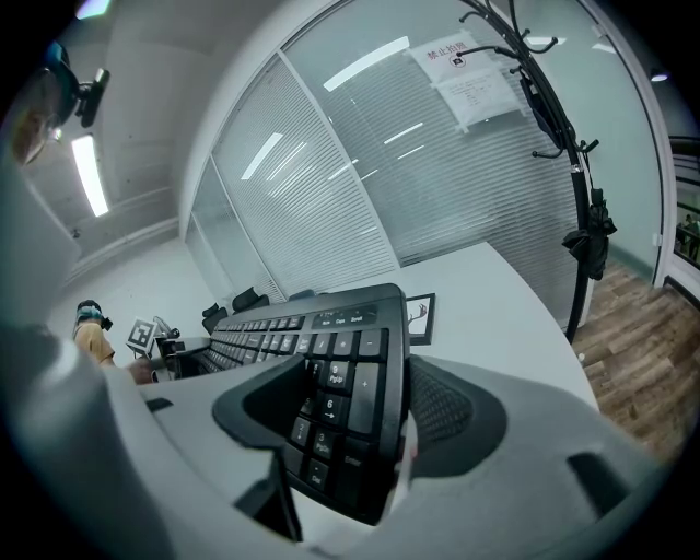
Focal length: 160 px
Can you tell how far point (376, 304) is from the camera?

About 11.1 centimeters.

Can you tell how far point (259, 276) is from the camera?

About 149.4 centimeters.

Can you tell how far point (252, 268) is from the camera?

About 150.1 centimeters.

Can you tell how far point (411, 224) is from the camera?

About 75.2 centimeters.

